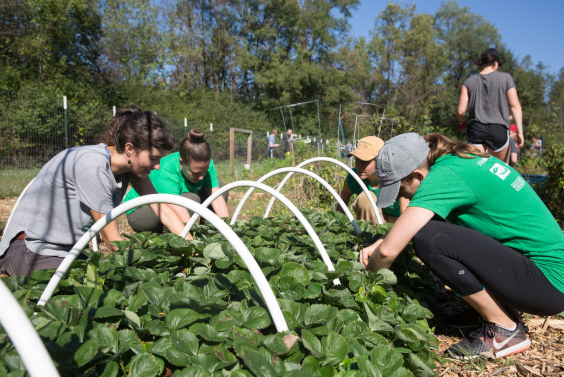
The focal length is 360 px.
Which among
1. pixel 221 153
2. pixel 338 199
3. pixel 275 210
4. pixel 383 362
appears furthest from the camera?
pixel 221 153

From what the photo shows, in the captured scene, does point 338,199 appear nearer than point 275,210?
Yes

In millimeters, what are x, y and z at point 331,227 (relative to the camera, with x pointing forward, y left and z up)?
(2416, -336, -264)

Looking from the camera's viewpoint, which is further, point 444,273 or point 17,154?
point 17,154

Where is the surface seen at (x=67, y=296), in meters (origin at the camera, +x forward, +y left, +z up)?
(1.20, 0.72, -0.36)

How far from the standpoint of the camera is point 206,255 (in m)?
1.64

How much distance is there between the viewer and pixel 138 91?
20.3 metres

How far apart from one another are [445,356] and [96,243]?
2044 millimetres

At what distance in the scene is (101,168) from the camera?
1804 mm

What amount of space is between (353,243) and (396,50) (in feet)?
111

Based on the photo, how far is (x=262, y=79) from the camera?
24.0 meters

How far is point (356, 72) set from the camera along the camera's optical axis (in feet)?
85.5

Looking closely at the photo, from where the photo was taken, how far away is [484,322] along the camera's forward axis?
1761 millimetres

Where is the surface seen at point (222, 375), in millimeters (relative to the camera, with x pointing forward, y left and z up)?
(936, 156, -488)

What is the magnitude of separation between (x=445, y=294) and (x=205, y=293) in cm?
194

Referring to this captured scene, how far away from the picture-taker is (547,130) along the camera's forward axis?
51.7ft

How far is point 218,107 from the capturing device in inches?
912

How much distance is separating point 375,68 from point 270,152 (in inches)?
952

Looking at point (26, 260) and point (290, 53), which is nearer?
point (26, 260)

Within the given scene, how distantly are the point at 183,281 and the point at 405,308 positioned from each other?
92 centimetres

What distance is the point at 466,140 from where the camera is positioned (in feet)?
12.6

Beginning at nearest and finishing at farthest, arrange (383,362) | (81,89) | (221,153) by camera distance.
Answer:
(383,362)
(221,153)
(81,89)

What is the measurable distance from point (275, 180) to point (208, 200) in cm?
500
